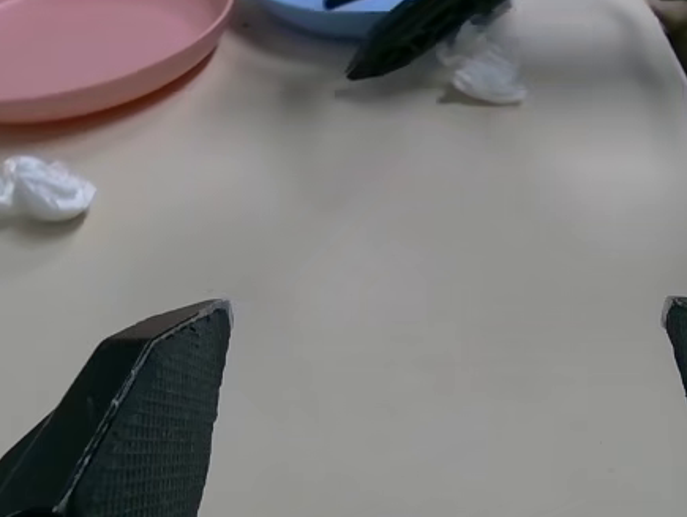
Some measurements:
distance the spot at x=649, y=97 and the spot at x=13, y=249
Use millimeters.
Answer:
302
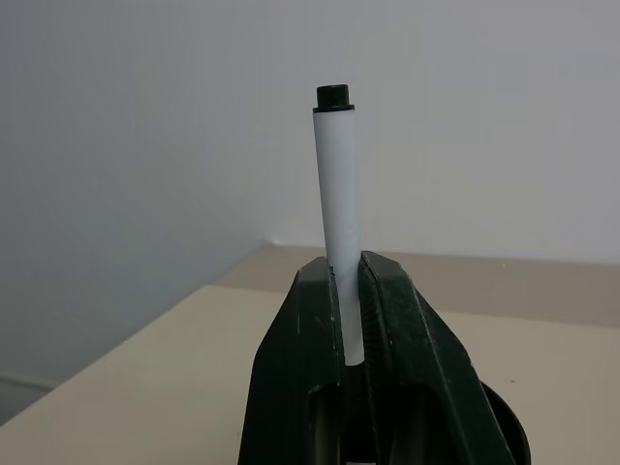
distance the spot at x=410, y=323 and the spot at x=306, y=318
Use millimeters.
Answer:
18
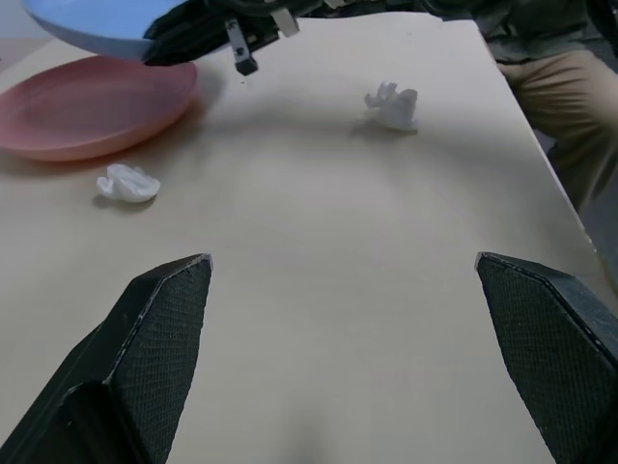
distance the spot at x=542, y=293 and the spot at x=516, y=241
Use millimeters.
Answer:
160
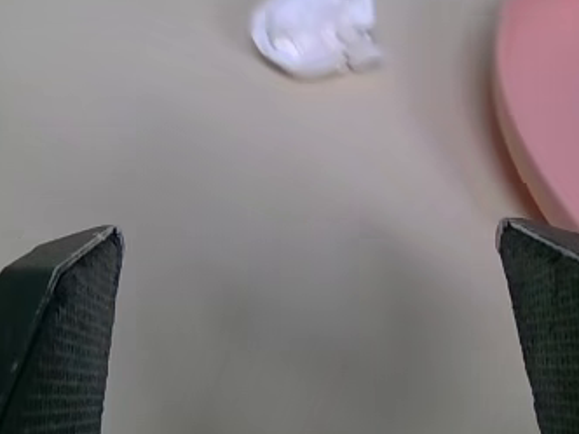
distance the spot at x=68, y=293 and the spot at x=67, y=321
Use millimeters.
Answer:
3
